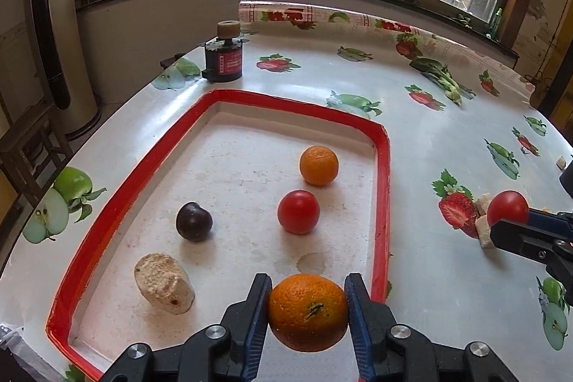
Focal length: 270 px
- To touch the small orange fruit seen at (307, 306), would the camera have to travel farther than the red tomato seen at (299, 210) is from it?
= no
- To drag a selection box from the center of the red tomato seen at (299, 210) to the center of the small orange fruit seen at (307, 306) in top-origin pixel coordinates, would the y displacement be positive or negative?
= positive
